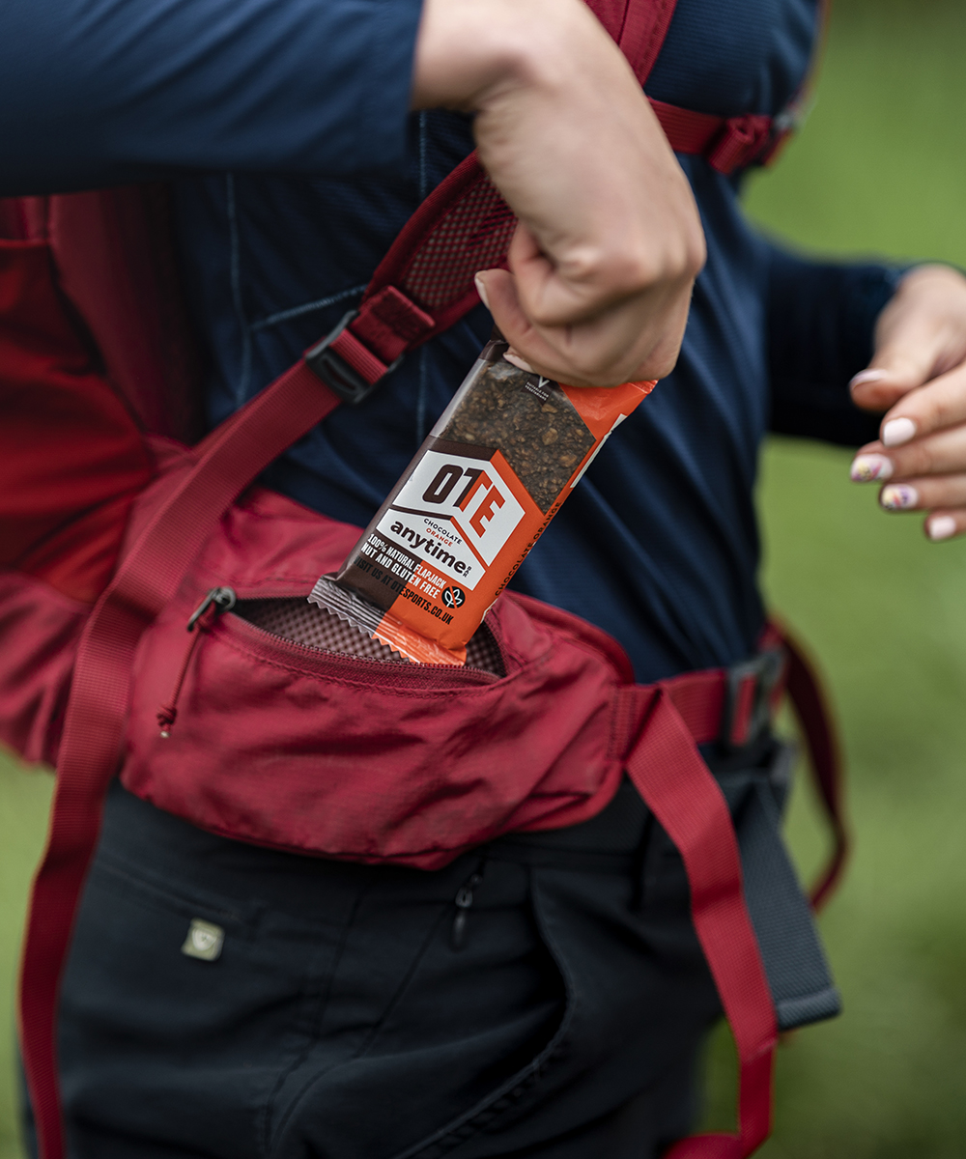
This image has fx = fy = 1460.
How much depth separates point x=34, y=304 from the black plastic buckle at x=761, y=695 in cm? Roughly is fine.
9
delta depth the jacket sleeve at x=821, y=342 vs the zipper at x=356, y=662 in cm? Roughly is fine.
20
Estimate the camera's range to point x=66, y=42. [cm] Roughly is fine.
42
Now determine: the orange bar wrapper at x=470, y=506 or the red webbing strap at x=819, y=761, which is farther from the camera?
red webbing strap
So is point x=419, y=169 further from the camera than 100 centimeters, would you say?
No.
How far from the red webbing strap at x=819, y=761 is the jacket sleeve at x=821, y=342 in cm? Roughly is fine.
23
